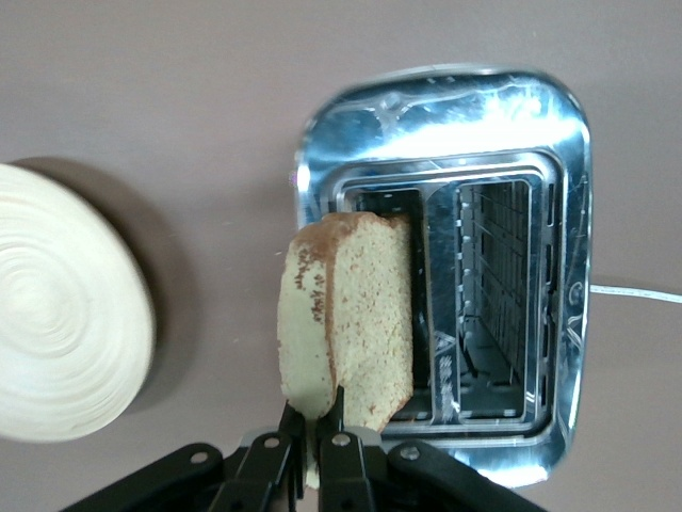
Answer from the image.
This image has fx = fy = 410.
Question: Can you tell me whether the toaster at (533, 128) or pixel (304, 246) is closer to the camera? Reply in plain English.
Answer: Of pixel (304, 246) and the toaster at (533, 128), the one nearer the lens is pixel (304, 246).

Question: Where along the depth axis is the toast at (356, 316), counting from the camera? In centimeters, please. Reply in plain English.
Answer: From the lens, the toast at (356, 316) is about 16.4 cm away.

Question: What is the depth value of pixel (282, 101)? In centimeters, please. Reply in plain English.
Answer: Pixel (282, 101) sits 37.9 cm from the camera.

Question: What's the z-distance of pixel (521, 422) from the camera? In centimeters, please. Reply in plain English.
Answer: The z-distance from the camera to pixel (521, 422) is 24.4 cm.

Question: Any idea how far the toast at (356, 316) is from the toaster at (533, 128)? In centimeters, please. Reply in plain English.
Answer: In the real scene, the toast at (356, 316) and the toaster at (533, 128) are separated by 12.6 cm, point to point.

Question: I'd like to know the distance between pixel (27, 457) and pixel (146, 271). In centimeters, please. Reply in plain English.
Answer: Pixel (146, 271) lies at a distance from pixel (27, 457) of about 31.6 cm.

